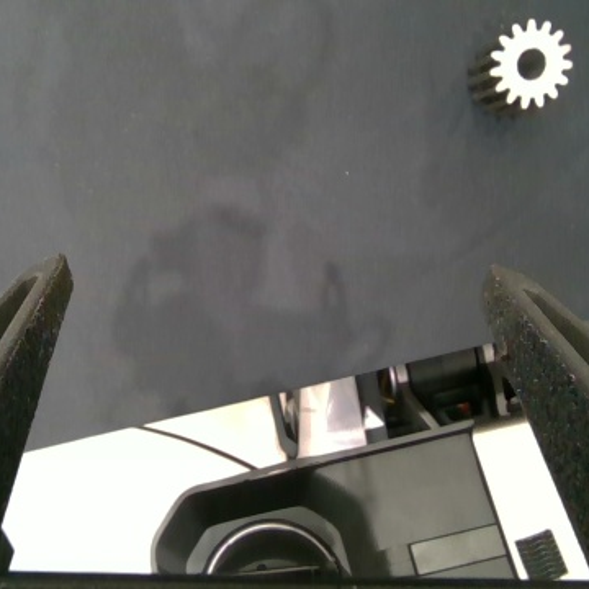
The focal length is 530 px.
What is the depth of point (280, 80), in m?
0.28
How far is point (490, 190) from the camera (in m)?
0.30
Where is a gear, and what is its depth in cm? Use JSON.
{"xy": [517, 72], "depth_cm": 27.7}
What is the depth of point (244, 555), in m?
0.33
